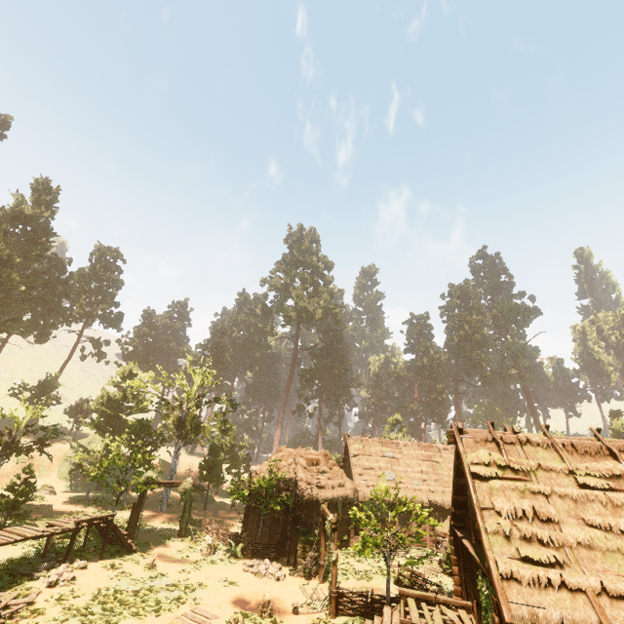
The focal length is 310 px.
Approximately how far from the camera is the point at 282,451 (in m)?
26.4

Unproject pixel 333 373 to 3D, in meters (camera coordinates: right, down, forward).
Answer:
(4.63, 13.06, 65.81)

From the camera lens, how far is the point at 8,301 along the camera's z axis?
1693 inches

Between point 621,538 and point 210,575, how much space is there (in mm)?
17671

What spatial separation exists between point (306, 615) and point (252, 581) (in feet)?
13.0

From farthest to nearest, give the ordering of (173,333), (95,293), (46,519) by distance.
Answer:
(173,333)
(95,293)
(46,519)

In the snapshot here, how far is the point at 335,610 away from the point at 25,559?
14827mm

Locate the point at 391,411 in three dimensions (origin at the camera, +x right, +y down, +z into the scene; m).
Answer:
(18.32, 23.04, 71.94)

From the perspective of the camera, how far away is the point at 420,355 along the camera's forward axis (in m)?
69.1

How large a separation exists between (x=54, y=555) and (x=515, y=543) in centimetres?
2030

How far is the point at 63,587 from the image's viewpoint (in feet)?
43.4

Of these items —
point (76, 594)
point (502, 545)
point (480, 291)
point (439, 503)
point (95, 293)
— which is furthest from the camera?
point (480, 291)

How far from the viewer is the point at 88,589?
13.5 metres

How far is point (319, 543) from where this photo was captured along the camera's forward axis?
22.3 meters

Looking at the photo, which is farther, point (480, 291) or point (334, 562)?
point (480, 291)

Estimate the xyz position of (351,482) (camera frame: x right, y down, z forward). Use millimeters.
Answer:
(3144, 13548, 24844)

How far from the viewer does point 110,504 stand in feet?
94.1

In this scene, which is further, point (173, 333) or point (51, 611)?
point (173, 333)

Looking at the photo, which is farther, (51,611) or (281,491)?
(281,491)

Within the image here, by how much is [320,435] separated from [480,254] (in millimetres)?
59412

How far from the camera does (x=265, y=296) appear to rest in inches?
2913

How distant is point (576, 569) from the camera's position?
8203 millimetres

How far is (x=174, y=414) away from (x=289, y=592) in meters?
20.4
